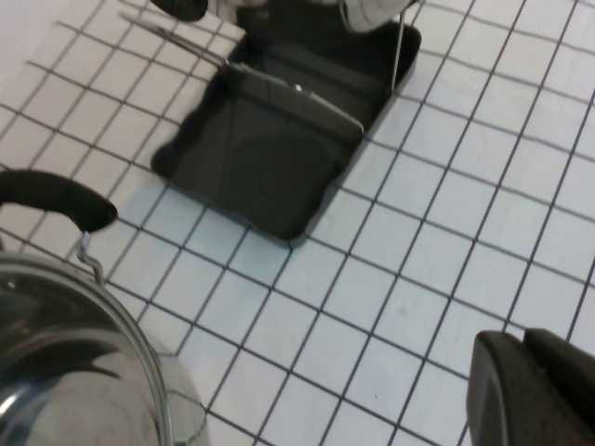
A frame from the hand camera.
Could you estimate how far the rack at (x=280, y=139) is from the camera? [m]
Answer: Somewhere near 0.467m.
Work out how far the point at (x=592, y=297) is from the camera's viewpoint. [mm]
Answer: Looks like 389mm.
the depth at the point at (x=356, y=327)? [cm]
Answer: The camera is 39.9cm from the point at (x=356, y=327).
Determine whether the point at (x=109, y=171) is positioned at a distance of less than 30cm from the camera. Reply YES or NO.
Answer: NO
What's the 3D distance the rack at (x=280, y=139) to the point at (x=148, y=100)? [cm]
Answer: Looks like 12.9cm.
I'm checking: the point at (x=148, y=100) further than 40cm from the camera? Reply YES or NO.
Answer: YES
